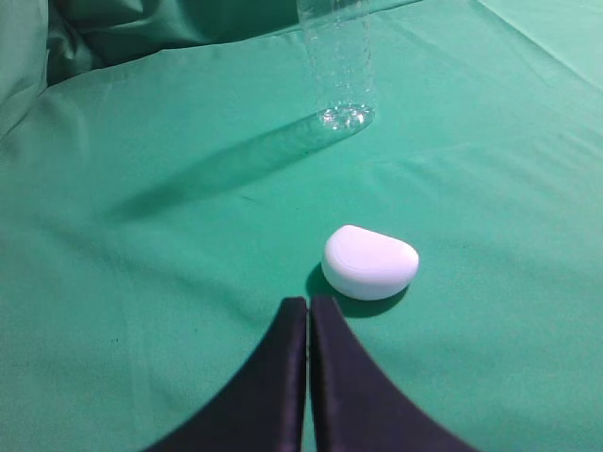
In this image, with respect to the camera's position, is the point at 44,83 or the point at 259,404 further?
the point at 44,83

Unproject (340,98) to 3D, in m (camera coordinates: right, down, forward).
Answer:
(0.035, -0.100, 0.412)

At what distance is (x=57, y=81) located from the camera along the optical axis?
0.60 meters

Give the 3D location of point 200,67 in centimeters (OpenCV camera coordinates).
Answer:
(-12.4, -17.5, 56.8)

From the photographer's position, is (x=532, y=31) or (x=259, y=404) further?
(x=532, y=31)

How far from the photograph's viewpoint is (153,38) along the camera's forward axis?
1.987 feet

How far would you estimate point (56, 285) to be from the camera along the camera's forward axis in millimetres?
344

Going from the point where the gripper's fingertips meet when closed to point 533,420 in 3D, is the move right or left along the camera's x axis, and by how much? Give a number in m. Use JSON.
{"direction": "right", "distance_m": 0.108}

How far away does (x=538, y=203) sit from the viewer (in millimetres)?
316

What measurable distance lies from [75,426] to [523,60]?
473 millimetres

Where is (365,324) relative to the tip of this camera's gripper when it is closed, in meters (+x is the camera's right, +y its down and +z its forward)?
(0.035, 0.036, 0.154)

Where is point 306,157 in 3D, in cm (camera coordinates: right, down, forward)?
(0.4, -4.6, 39.9)

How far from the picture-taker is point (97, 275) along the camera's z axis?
0.34 meters

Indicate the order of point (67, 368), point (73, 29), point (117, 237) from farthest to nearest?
point (73, 29), point (117, 237), point (67, 368)

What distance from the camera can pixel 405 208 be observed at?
33.5 cm

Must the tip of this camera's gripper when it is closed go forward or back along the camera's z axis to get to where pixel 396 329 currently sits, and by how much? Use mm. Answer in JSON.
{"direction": "forward", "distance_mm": 148}

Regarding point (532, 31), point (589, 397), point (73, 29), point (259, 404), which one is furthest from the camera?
point (73, 29)

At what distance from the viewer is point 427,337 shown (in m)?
0.26

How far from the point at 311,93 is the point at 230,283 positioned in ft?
0.81

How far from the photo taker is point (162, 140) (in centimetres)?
46.4

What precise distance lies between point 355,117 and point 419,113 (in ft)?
0.19

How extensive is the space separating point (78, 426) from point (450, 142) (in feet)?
1.07

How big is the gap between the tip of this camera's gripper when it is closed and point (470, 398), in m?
0.15

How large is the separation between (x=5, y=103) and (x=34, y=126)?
0.04 m

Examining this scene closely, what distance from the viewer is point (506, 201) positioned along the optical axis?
12.69 inches

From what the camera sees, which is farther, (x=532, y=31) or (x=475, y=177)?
(x=532, y=31)

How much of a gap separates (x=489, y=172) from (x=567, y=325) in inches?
5.11
